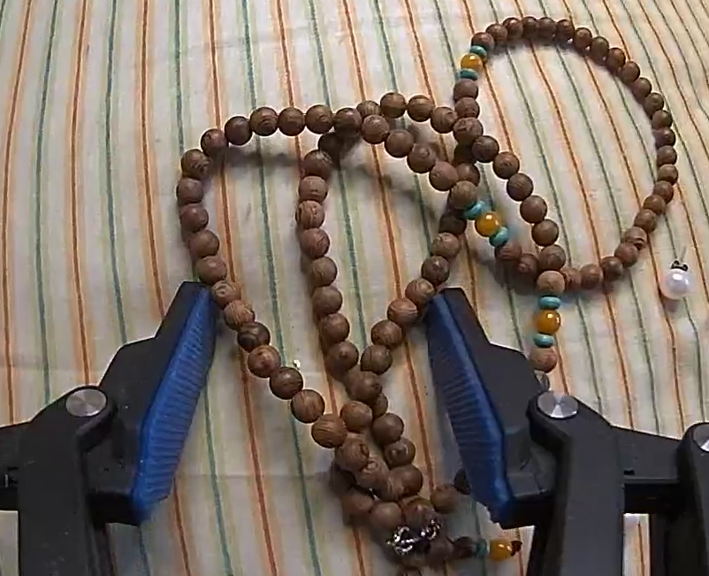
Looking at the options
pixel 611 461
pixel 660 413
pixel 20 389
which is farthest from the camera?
pixel 660 413

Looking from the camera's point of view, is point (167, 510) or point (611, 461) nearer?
point (611, 461)

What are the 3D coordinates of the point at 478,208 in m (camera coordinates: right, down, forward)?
(0.029, -0.018, 0.126)

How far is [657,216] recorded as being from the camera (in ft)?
0.454

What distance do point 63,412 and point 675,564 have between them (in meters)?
0.095

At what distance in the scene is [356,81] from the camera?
0.439 ft

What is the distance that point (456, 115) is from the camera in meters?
0.130

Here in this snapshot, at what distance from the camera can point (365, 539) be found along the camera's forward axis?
114 mm

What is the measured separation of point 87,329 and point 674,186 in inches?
6.49

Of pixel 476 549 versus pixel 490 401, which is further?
pixel 476 549

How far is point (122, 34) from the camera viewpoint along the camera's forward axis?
0.412 ft

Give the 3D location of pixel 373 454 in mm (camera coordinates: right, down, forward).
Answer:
(4, 37, 117)

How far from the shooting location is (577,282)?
13.2 centimetres

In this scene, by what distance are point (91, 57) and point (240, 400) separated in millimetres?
95

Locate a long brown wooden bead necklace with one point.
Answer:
(351,214)

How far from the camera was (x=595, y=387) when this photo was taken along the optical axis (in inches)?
5.11

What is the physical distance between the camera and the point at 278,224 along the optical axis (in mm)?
124
